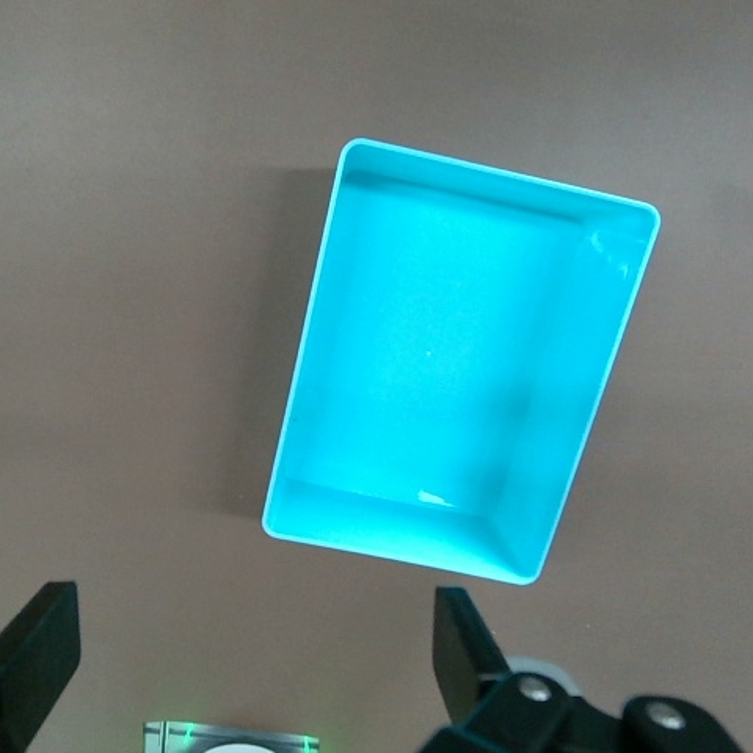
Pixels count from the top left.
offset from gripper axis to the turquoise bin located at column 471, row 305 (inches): 6.7 to the right and 3.2 up
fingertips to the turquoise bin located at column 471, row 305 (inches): 17.4
